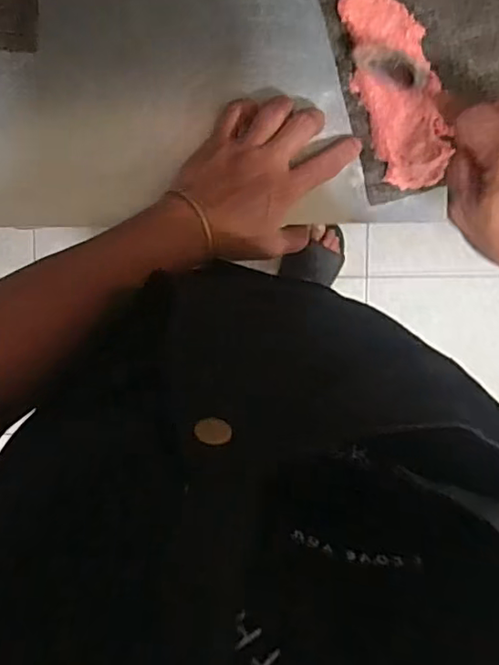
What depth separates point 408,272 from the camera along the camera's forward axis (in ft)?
4.524

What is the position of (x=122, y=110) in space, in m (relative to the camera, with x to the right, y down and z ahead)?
(-0.110, -0.195, 0.444)

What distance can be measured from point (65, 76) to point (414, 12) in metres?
0.303

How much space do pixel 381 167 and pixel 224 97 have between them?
0.149 metres

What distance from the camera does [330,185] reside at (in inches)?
19.48

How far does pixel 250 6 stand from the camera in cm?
44.4

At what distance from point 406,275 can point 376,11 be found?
0.934m

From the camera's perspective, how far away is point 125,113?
44.5 cm

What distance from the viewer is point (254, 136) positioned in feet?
1.417

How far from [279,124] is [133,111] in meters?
0.127

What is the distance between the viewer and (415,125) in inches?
18.81

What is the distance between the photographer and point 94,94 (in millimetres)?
435

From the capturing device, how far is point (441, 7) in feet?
1.517

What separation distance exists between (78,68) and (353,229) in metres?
0.943

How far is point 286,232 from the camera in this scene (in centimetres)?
50.3

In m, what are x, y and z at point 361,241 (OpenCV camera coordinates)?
(0.244, -0.224, 1.316)

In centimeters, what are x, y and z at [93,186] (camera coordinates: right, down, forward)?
(-13.9, -13.1, 45.8)

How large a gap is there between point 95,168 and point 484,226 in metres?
0.299
